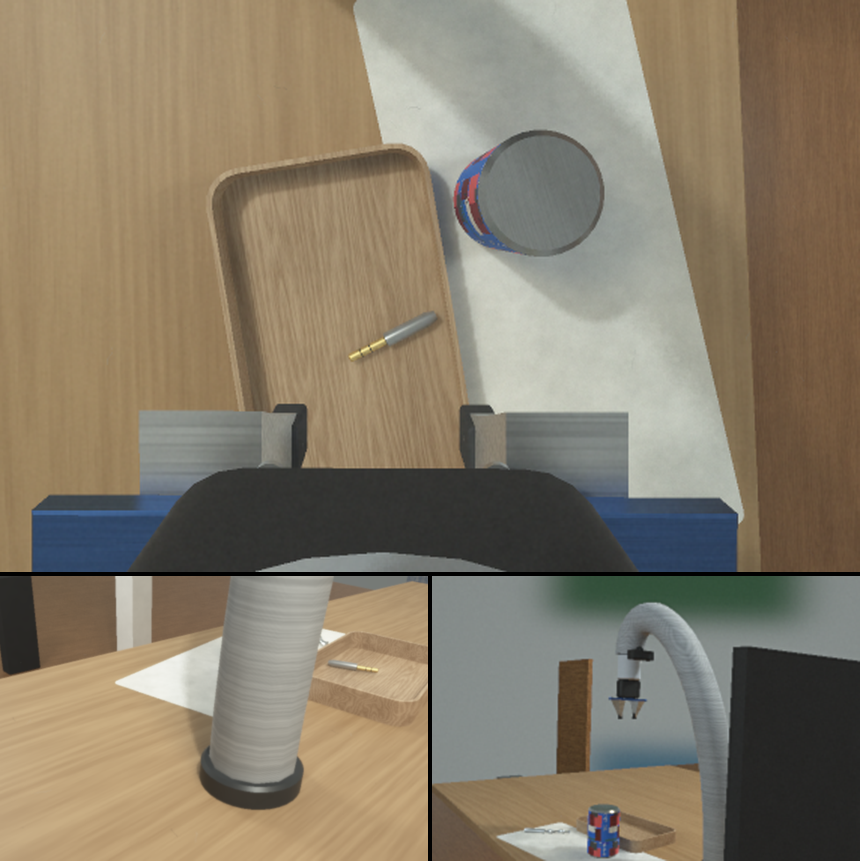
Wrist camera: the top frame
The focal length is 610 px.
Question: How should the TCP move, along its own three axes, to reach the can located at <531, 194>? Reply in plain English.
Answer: 85 mm right, 59 mm up and 208 mm forward to reach the can located at <531, 194>.

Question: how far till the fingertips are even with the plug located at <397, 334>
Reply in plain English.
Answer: About 299 mm, forward only.

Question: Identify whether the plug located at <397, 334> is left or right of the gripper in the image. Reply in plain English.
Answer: Going by the photo, right.

